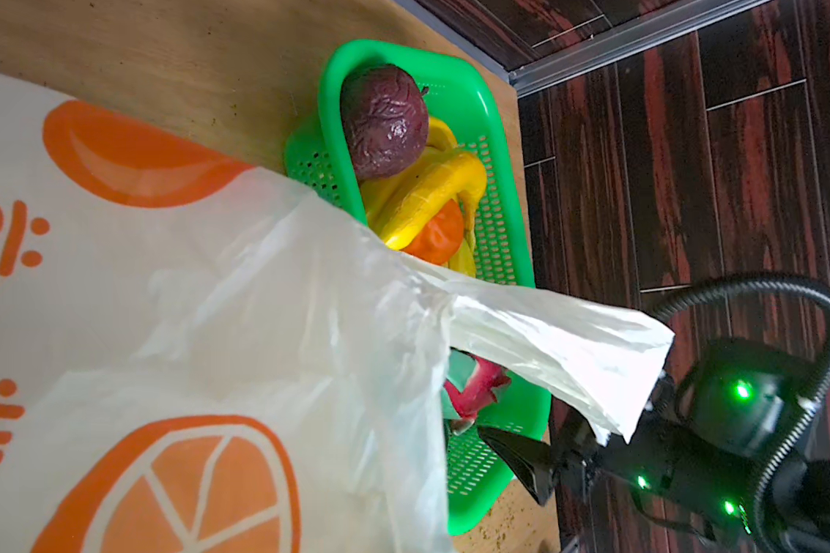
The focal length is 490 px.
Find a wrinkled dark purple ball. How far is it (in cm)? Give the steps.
Position in the image: (382, 99)
Opposite edges: (344, 132), (427, 110)
Size in pixels = sqrt((427 - 344)^2 + (132 - 110)^2) = 86 px
Real size: about 6.3 cm
Distance from the camera = focal length * real size / size in pixels = 490 * 6.3 / 86 = 35.9 cm
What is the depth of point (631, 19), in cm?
71.3
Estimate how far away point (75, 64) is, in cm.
29.6
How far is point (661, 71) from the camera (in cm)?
71.9
